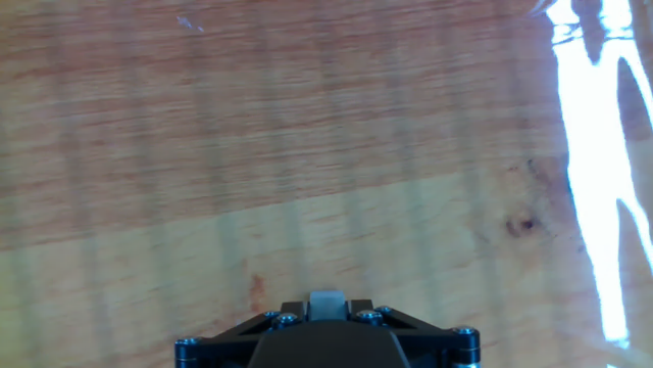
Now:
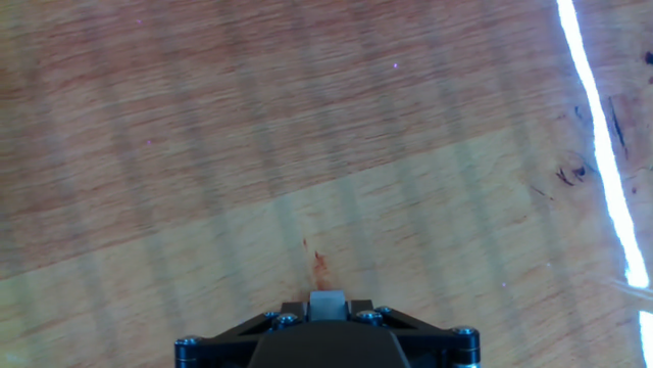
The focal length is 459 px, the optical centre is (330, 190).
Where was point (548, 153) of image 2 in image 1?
[497, 202]
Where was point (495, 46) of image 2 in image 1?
[456, 90]
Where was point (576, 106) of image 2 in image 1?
[530, 160]
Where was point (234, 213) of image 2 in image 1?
[174, 225]
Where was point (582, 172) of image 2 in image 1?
[529, 224]
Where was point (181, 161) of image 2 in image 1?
[126, 166]
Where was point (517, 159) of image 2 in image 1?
[465, 204]
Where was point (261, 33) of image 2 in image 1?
[224, 49]
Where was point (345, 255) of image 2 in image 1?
[282, 280]
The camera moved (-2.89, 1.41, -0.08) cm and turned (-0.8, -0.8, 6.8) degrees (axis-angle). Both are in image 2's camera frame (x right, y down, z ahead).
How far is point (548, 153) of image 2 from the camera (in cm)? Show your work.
Match in image 1: (497, 202)
Lens distortion: small
Corrected for the turn = (497, 202) rotated by (0.8, 0.8, -6.8) degrees = (504, 175)
Parallax in x = 504 - 548 = -44 px
Pixels from centre = 504 - 330 = 174 px
Depth = (focal length · move right - pixels from centre · move ahead) / parallax = (459 · (-2.89) - 174 · (-0.08)) / (-44) = (-1326.51 - (-13.92)) / (-44) = -1312.59 / (-44) = 29.8 cm
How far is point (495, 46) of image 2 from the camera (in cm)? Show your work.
Match in image 1: (456, 90)
Lens distortion: small
Corrected for the turn = (456, 90) rotated by (0.8, 0.8, -6.8) degrees = (450, 68)
Parallax in x = 450 - 495 = -45 px
Pixels from centre = 450 - 330 = 120 px
Depth = (focal length · move right - pixels from centre · move ahead) / parallax = (459 · (-2.89) - 120 · (-0.08)) / (-45) = (-1326.51 - (-9.6)) / (-45) = -1316.91 / (-45) = 29.3 cm
